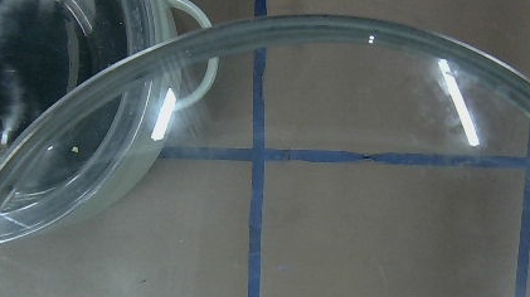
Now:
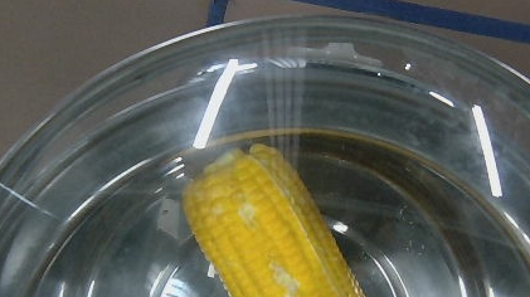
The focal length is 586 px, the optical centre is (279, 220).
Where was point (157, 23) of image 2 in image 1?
out of view
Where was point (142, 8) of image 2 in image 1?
out of view
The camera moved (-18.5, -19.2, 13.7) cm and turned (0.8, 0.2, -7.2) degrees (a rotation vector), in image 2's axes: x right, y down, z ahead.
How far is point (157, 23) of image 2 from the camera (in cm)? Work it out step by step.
Same point in image 1: out of view, so can't triangulate
Estimated depth: about 31.0 cm
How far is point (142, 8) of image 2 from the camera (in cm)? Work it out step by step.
Same point in image 1: out of view, so can't triangulate
Estimated depth: about 30.8 cm
